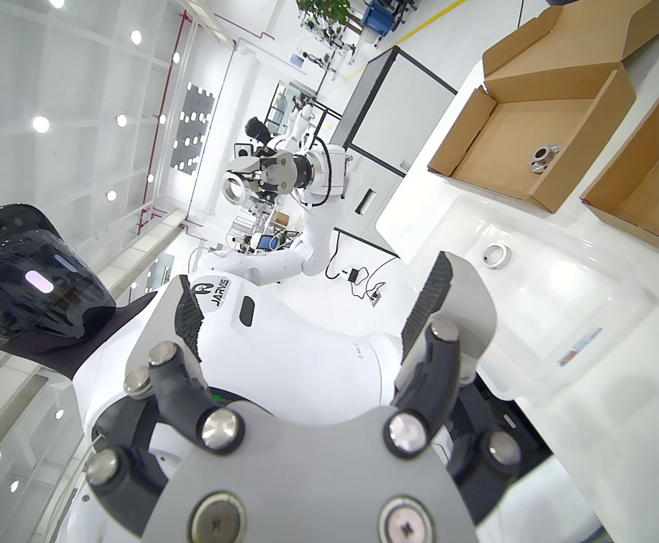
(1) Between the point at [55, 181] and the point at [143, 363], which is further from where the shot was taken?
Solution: The point at [55, 181] is further away.
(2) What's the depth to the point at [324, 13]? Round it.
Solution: Around 3.8m.
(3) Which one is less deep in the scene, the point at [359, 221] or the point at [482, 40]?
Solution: Going with the point at [359, 221].
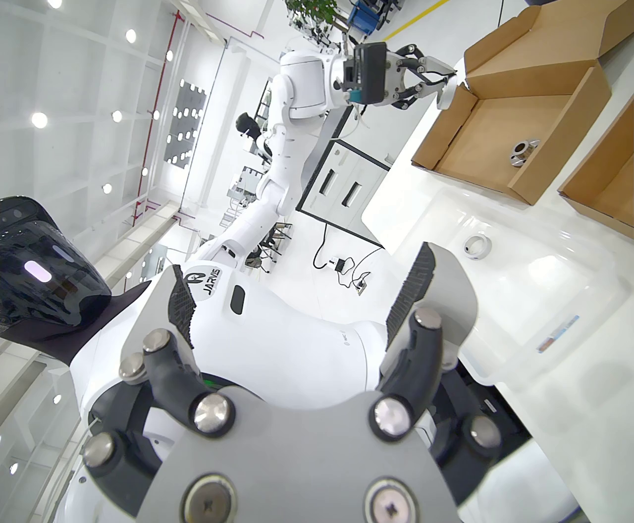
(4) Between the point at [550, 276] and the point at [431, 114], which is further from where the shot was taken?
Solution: The point at [431, 114] is further away.
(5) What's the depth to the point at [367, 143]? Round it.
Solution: Around 1.0m.
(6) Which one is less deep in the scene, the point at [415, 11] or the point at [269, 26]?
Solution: Going with the point at [415, 11].
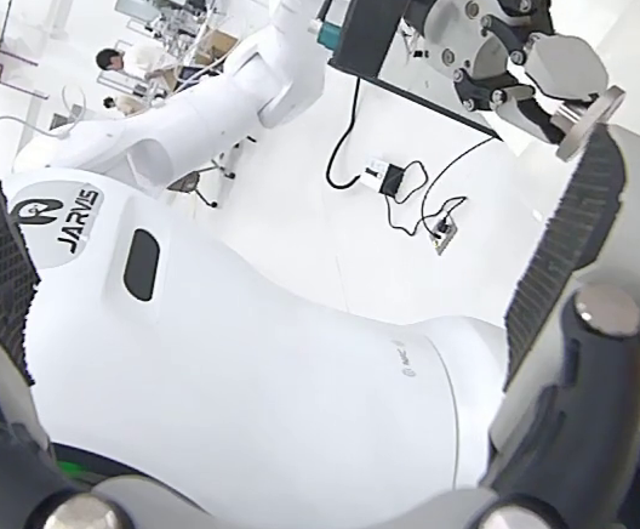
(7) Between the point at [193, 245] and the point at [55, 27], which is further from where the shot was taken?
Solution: The point at [55, 27] is further away.
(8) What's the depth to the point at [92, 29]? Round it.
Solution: Around 5.7m.
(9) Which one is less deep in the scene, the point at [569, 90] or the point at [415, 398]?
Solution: Going with the point at [569, 90].
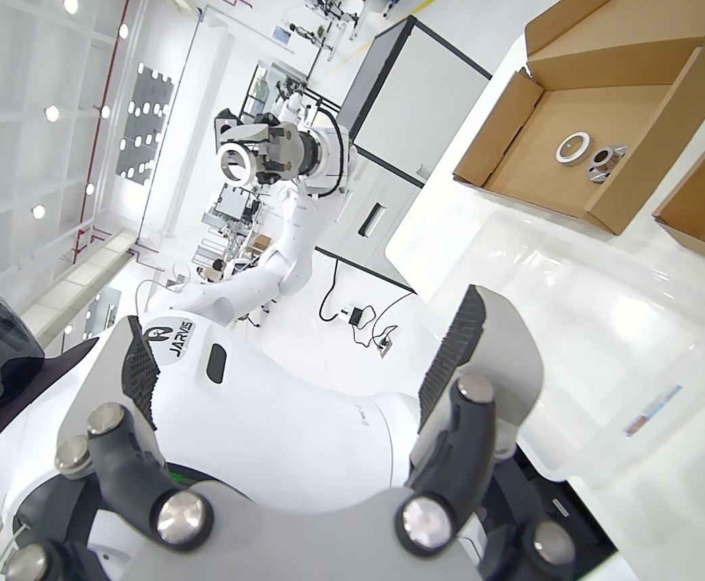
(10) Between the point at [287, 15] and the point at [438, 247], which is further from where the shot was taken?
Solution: The point at [287, 15] is further away.
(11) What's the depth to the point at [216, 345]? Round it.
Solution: Around 0.4m.
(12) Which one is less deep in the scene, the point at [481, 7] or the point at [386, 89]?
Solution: Going with the point at [386, 89].
